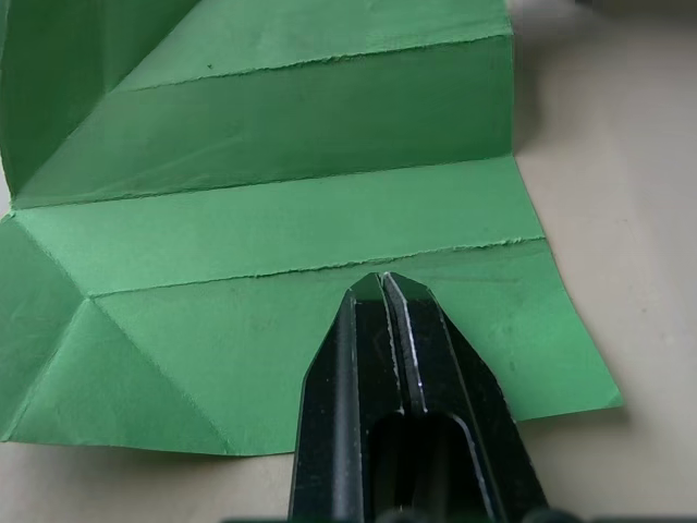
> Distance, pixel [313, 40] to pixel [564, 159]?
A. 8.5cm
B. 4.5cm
A. 8.5cm
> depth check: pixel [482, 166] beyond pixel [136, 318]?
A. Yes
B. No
A. Yes
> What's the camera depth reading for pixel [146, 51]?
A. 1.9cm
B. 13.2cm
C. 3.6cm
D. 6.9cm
B. 13.2cm
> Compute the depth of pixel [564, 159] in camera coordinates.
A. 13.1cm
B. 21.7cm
A. 13.1cm
